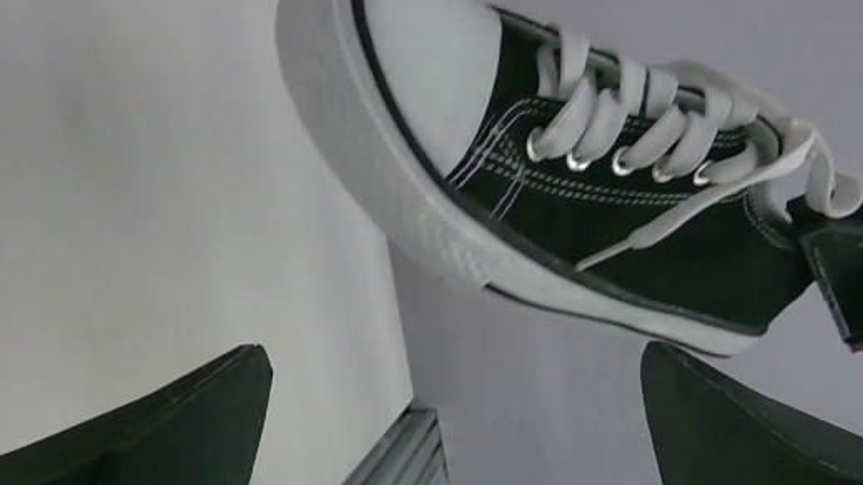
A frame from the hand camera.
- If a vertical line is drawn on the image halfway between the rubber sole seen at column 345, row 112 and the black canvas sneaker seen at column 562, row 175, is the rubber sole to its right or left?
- left
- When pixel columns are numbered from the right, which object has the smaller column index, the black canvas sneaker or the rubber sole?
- the black canvas sneaker
